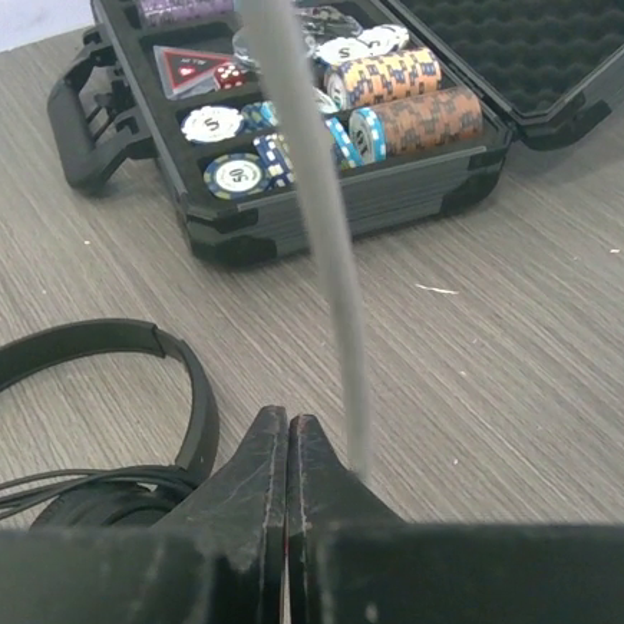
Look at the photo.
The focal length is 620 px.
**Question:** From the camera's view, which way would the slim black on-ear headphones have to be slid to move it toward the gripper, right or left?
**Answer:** right

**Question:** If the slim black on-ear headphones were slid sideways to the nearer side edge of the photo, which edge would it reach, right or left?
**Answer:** left

